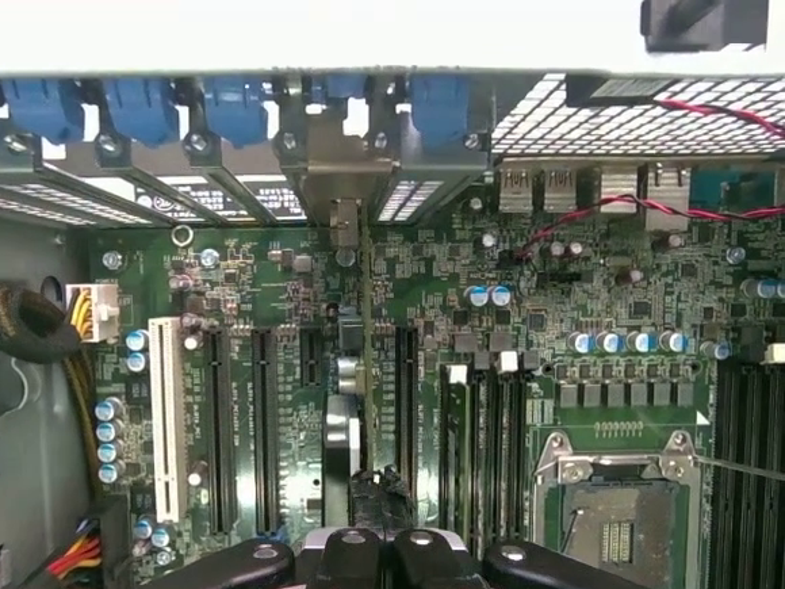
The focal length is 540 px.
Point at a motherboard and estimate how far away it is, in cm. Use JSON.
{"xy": [533, 389], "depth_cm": 23.4}
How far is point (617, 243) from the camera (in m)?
0.23
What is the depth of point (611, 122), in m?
0.15
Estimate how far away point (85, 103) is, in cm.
11.4
